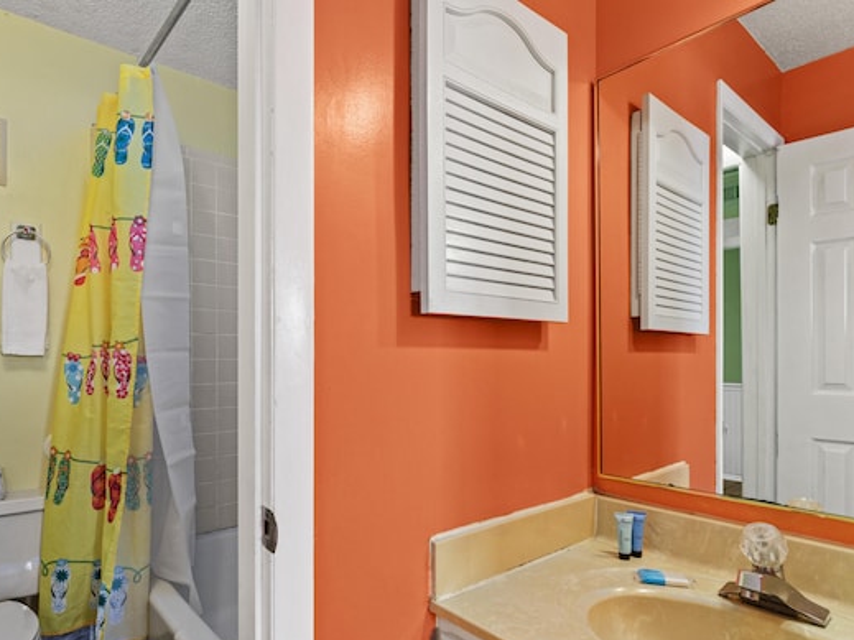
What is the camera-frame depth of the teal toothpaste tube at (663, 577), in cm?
95.8
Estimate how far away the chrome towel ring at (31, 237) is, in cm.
189.7
